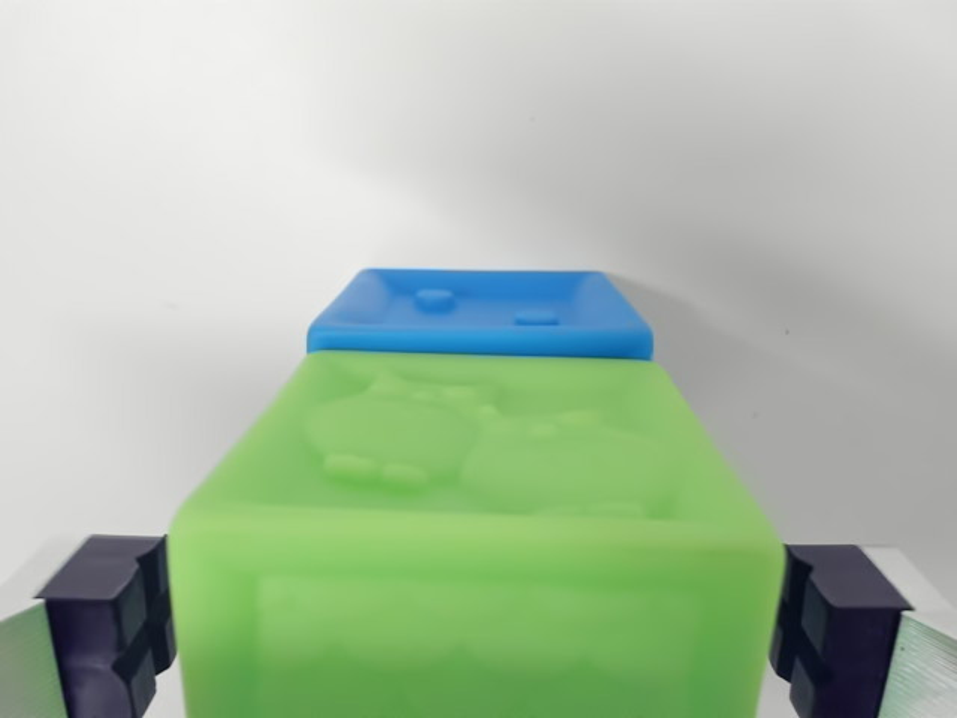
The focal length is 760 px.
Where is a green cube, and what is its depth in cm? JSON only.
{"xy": [440, 534], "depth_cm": 6.8}
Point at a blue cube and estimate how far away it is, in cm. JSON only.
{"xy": [536, 329], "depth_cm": 11.7}
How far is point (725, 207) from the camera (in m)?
0.16
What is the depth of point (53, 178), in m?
0.16
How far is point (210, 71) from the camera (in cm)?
15.5
